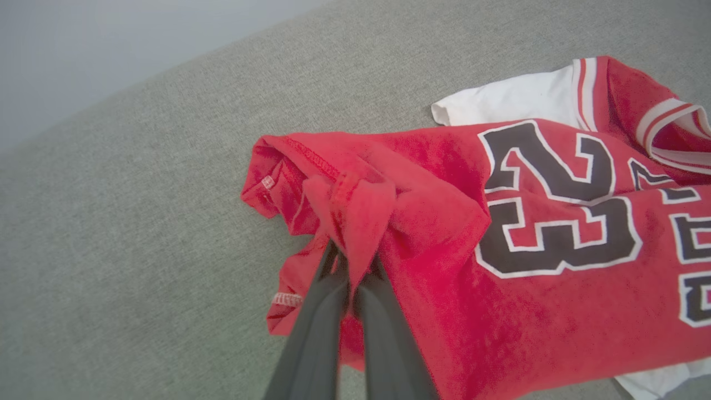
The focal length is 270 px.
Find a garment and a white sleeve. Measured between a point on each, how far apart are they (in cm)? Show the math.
Garment: pixel (598, 96), depth ~ 19.7 cm
White sleeve: pixel (534, 95), depth ~ 20.2 cm
Offset across the image ~ 4.8 cm
Depth offset = 20.2 - 19.7 = 0.5 cm
Total distance = sqrt(offset across the image**2 + depth offset**2) = sqrt(4.8**2 + 0.5**2) = 4.8 cm
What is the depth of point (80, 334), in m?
0.147
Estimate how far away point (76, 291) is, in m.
0.156
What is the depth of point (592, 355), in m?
0.119
